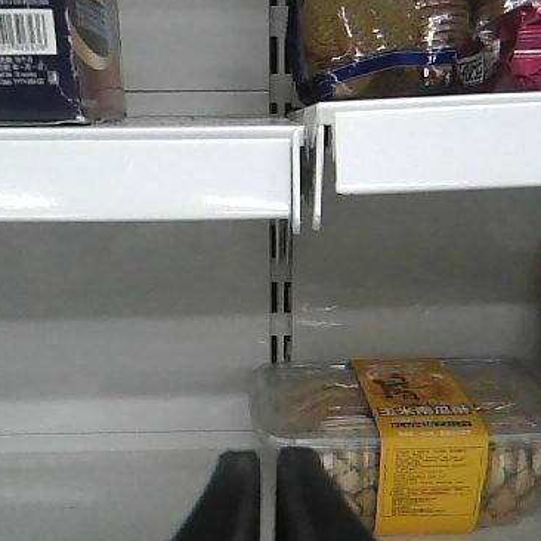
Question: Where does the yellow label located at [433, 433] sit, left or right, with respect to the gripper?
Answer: right

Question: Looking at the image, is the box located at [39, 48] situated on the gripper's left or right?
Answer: left

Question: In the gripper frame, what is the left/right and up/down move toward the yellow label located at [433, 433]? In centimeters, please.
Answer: right 11.9 centimeters, then down 17.7 centimeters

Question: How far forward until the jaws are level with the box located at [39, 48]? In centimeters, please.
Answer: ~19.1 centimeters

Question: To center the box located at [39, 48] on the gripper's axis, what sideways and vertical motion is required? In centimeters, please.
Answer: left 8.1 centimeters, then up 6.9 centimeters

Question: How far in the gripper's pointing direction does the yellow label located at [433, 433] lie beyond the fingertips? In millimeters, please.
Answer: ~332 millimeters

